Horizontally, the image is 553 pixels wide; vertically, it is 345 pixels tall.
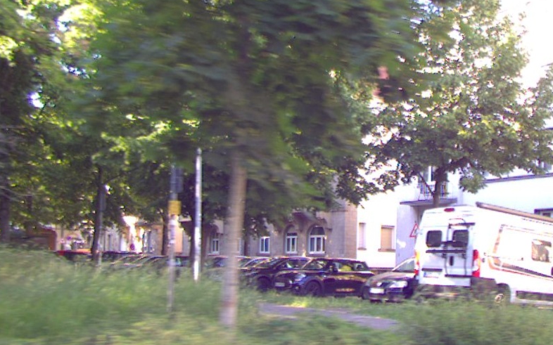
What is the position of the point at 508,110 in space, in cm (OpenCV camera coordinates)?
(710, -182, 2097)

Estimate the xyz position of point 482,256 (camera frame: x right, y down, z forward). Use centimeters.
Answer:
(480, 187, 1567)

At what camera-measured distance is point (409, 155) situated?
2189 centimetres

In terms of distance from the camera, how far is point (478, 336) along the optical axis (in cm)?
686

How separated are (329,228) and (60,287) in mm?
35083

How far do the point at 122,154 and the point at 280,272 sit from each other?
241 inches

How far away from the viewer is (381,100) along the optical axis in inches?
237

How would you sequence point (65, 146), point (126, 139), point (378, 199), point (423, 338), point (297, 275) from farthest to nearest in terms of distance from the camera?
point (378, 199)
point (65, 146)
point (297, 275)
point (126, 139)
point (423, 338)

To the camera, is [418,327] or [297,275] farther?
[297,275]

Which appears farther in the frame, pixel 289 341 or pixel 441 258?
pixel 441 258

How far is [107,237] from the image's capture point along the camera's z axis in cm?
7859

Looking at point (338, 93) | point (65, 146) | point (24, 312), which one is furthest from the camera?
point (65, 146)

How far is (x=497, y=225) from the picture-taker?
15.9 metres

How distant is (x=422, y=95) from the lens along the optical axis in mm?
6192

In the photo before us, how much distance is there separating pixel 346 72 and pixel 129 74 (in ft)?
6.50

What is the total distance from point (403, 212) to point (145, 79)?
3437 centimetres

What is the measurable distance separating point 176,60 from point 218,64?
326 mm

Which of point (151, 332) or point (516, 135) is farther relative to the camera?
point (516, 135)

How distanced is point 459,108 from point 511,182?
14.3 metres

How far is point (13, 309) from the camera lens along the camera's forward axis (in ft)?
31.5

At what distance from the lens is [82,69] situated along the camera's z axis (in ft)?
22.0

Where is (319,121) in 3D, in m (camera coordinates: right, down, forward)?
(0.37, -0.40, 5.84)

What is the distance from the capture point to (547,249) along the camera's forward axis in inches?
676
